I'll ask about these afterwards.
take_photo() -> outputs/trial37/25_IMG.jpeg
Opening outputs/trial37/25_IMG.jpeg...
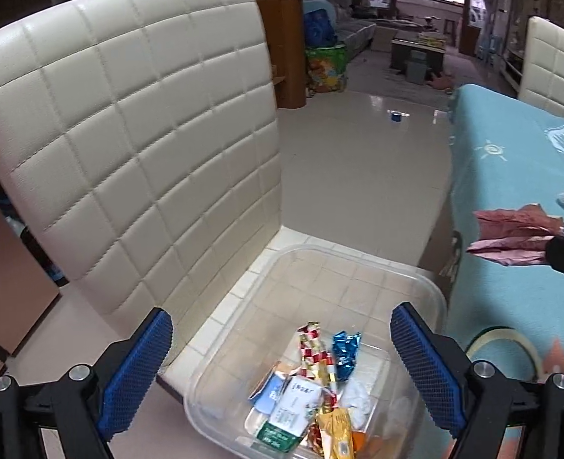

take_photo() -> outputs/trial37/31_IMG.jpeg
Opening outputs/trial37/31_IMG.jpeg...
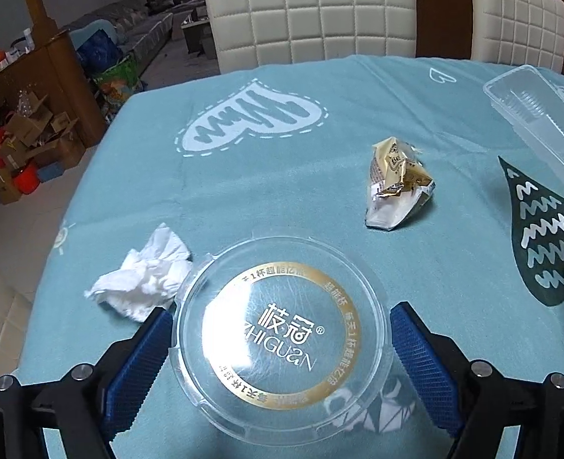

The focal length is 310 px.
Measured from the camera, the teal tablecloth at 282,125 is 31 cm away.
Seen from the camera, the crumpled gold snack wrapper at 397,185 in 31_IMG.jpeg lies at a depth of 20 cm.
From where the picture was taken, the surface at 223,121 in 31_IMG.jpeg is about 33 cm away.
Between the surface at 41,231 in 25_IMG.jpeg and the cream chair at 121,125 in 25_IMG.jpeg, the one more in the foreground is the surface at 41,231 in 25_IMG.jpeg.
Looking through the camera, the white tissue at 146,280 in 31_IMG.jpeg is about 18 cm away.
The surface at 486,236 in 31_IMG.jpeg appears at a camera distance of 20 cm.
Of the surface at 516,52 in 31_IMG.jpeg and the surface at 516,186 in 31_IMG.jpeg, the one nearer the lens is the surface at 516,186 in 31_IMG.jpeg.
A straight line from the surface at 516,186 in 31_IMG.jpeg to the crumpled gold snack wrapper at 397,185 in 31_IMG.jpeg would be 14 cm long.
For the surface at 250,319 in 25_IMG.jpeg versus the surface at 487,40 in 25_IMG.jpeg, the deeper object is the surface at 487,40 in 25_IMG.jpeg.
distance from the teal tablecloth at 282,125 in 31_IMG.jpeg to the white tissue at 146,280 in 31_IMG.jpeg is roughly 21 cm
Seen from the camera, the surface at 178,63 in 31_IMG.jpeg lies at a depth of 272 cm.
